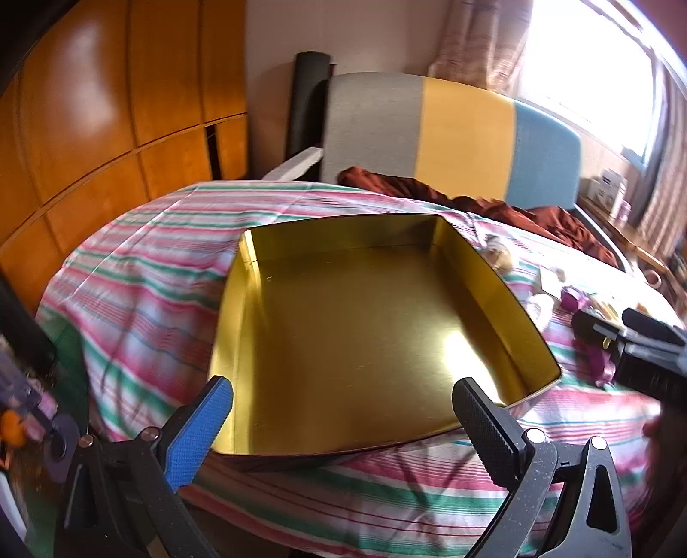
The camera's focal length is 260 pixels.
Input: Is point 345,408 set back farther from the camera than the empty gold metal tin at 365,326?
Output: No
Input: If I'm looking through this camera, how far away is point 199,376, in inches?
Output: That's 8.6 in.
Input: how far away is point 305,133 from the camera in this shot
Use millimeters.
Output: The camera is 974 mm from point 305,133.
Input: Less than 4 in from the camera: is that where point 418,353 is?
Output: No
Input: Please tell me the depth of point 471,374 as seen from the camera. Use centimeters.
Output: About 22.5 cm.
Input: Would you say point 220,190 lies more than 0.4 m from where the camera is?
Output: Yes
